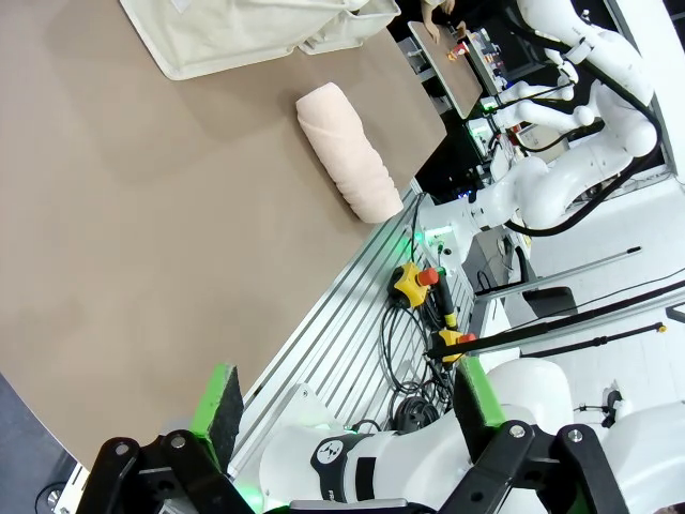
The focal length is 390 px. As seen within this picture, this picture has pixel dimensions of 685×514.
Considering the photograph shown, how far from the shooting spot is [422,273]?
2.831 feet

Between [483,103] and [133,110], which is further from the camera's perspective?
[483,103]

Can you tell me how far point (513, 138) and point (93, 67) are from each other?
2615 mm

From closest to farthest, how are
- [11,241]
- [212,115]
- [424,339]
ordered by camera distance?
1. [11,241]
2. [212,115]
3. [424,339]

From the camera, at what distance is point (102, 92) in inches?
12.06

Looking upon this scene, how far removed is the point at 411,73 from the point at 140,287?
1.021 meters

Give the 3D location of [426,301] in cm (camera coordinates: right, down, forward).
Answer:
(21.5, 9.8, 96.7)

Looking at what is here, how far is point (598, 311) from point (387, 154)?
1.685ft

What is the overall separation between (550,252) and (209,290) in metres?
3.940

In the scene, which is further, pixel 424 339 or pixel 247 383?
pixel 424 339

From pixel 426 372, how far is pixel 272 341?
1.993ft

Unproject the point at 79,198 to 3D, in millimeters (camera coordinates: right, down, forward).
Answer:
(-222, -54, 274)

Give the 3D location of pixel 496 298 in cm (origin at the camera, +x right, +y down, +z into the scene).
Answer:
(53.7, 12.3, 127.7)

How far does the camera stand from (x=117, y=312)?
280 mm

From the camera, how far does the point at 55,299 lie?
24.0 cm

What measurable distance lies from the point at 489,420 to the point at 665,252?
3824 millimetres

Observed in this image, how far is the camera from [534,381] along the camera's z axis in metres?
0.343

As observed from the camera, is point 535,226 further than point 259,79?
Yes

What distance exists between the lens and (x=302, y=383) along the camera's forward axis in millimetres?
586

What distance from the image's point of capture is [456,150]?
1.952m

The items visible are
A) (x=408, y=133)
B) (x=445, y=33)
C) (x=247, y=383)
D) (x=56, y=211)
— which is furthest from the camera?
(x=445, y=33)

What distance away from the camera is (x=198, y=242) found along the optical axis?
0.363 m

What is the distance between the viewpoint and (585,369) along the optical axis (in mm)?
2534
